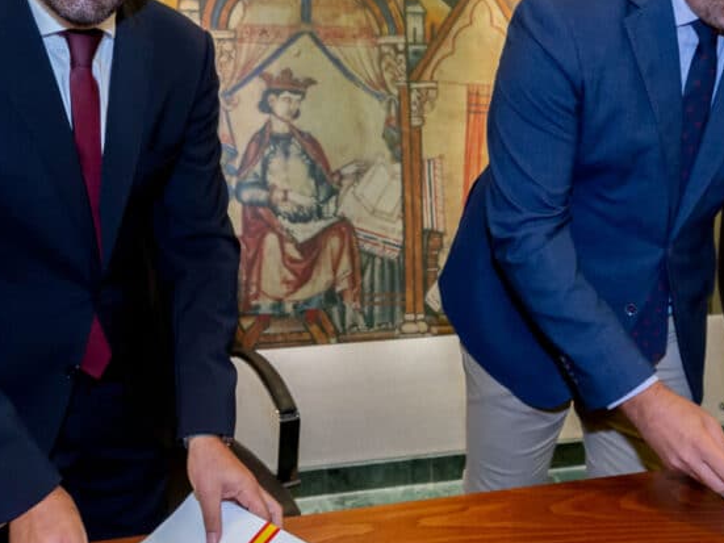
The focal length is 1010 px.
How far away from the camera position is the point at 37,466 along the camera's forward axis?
4.05ft

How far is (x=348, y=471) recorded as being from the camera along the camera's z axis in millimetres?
4046

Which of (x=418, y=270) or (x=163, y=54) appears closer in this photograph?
(x=163, y=54)

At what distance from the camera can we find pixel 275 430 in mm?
3934

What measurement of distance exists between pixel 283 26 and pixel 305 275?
0.93 meters

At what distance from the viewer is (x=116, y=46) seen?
1.54 meters

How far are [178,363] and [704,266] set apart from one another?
1019 mm

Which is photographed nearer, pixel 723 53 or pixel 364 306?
pixel 723 53

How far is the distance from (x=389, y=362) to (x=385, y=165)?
31.4 inches

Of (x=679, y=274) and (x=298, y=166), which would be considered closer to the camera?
(x=679, y=274)

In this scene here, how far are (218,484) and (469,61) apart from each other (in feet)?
9.41

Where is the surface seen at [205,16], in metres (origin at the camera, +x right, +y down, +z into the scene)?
(-0.57, -0.93, 3.66)

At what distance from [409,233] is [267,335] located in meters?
0.68

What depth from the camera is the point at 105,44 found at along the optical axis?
1582mm

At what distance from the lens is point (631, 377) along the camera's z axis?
4.95ft

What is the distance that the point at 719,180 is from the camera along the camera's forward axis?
1756 millimetres

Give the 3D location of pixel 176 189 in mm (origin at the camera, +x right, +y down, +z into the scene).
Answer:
(-308, -136, 1678)

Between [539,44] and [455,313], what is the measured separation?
0.64 metres

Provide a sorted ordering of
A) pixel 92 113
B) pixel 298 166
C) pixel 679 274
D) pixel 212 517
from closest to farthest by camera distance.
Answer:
pixel 212 517, pixel 92 113, pixel 679 274, pixel 298 166

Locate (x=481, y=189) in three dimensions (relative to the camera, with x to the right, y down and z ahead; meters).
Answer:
(0.24, -0.16, 2.00)

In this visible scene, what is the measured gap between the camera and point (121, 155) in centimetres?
152

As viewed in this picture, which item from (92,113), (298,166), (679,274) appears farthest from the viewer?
(298,166)

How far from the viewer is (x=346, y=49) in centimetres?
378
